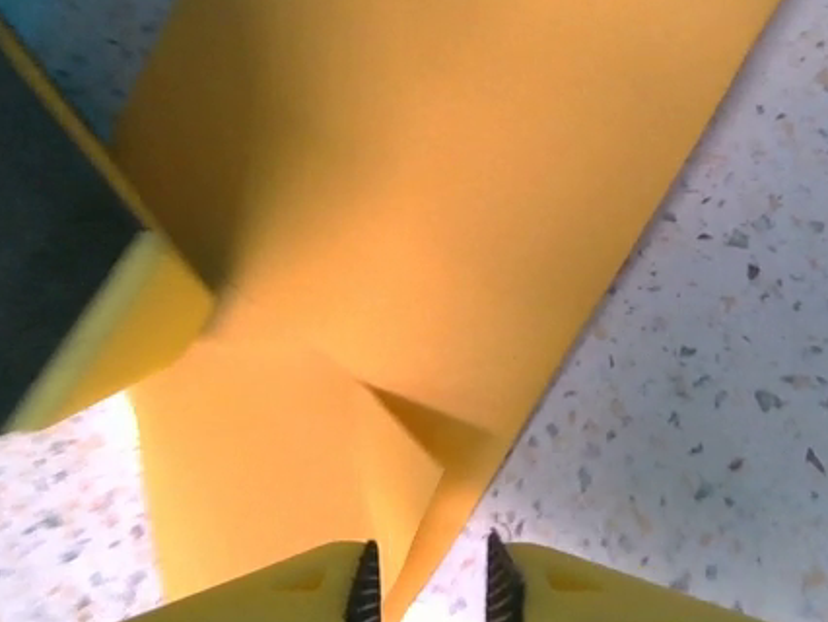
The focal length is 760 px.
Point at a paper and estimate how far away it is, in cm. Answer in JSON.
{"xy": [459, 117], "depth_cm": 13.4}
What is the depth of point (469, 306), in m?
0.134
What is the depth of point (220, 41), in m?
0.144
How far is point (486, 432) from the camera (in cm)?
13.4
